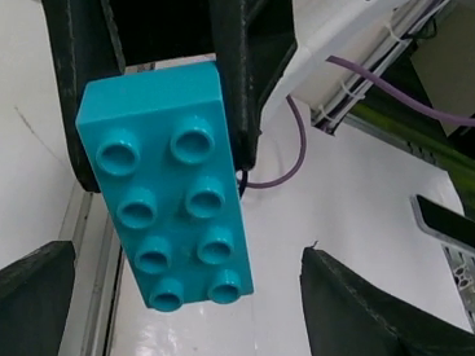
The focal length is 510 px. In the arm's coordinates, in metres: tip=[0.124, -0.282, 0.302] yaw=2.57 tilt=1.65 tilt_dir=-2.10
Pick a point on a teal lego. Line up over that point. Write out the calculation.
Teal lego: pixel (150, 126)
Spot straight below the gripper: (183, 258)
Gap right in the picture ≈ -0.029 m
Gap up in the picture ≈ -0.009 m (measured parallel to the ground, though from here the point appears above the landing spot)
Picture right, in the arm's axes = (cos(yaw), sin(yaw)) = (cos(2.57), sin(2.57)) = (-0.841, 0.541)
Picture up, in the arm's axes = (-sin(yaw), cos(yaw)) = (-0.541, -0.841)
Move = gap right * picture right + gap up * picture up = -0.029 * (-0.841, 0.541) + (-0.009) * (-0.541, -0.841) = (0.029, -0.008) m
New position = tip + move = (0.124, -0.282) + (0.029, -0.008) = (0.153, -0.290) m
Distance to move = sqrt(0.029^2 + (-0.008)^2) = 0.030 m
Lined up already (within 0.02 m)? 0.030 >= 0.02, so no
